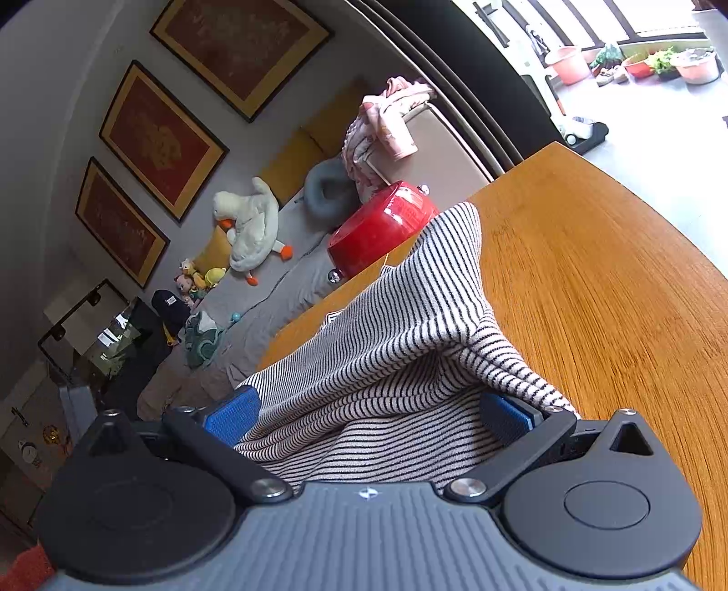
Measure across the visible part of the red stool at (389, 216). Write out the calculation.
Actual span ≈ 23.8 cm
Opposite edges: (331, 257), (424, 193)
Span in the image = √((424 - 331)² + (257 - 193)²) = 113 px
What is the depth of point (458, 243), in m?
0.170
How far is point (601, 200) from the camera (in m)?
0.190
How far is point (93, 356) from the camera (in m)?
2.162
